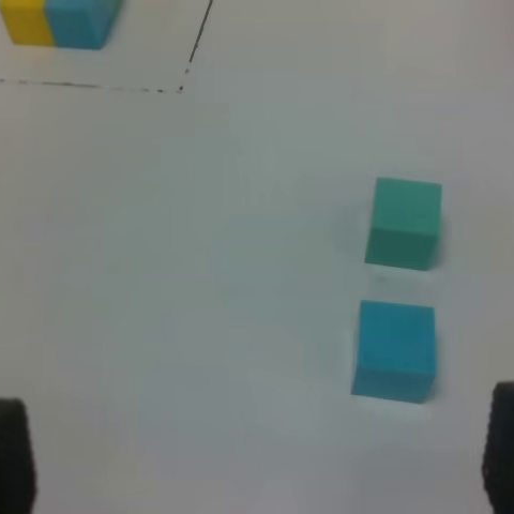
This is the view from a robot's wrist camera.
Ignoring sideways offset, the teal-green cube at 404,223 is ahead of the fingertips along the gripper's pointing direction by 26.0 centimeters.
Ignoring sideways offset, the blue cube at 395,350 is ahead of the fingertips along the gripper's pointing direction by 19.2 centimeters.
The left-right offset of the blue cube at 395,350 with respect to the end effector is 8.8 centimeters to the right.
